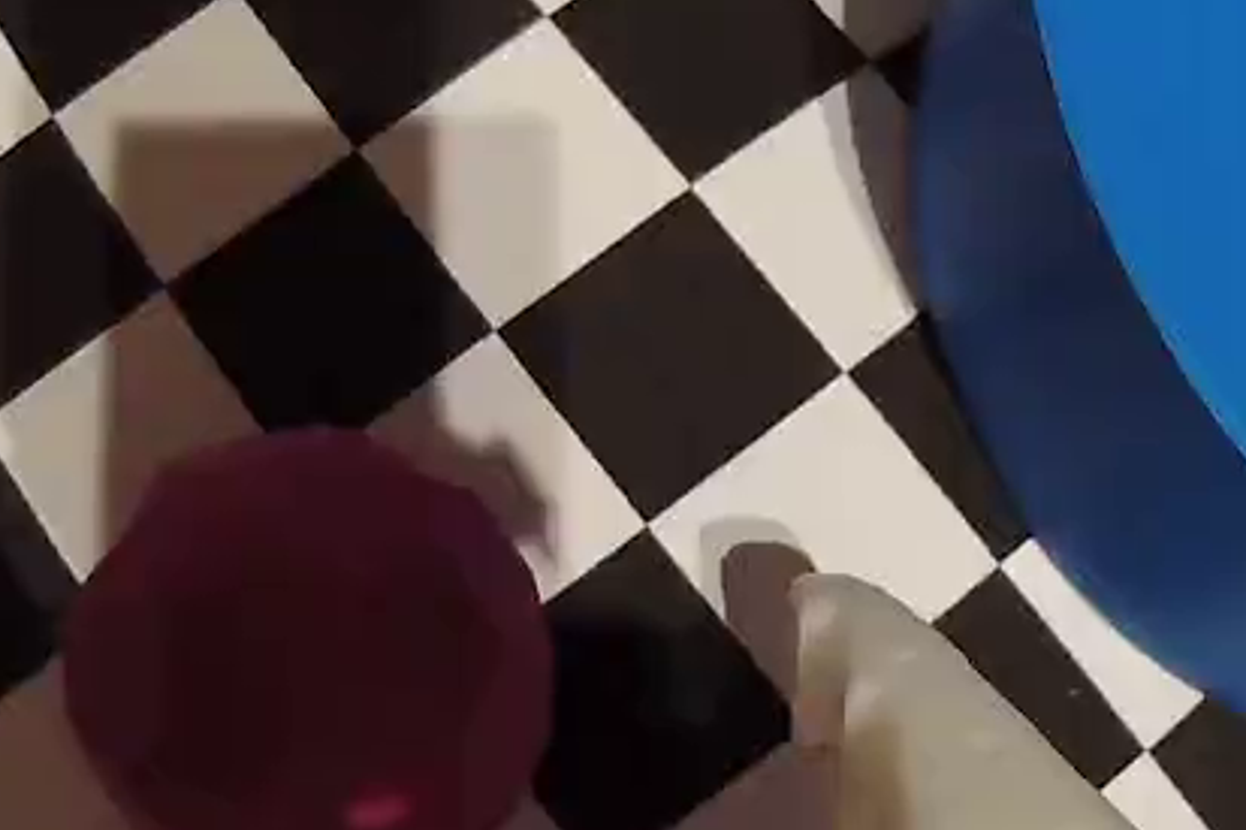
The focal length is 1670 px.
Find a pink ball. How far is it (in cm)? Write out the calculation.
Location: (306, 656)
Edges: (114, 548), (514, 807)
Size in pixels = sqrt((514 - 114)^2 + (807 - 548)^2) = 477 px
Actual size ≈ 3.1 cm
Depth = focal length * actual size / size in pixels = 1670 * 3.1 / 477 = 10.9 cm
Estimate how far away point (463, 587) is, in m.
0.104
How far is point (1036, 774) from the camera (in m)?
0.090
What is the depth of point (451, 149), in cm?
13.9
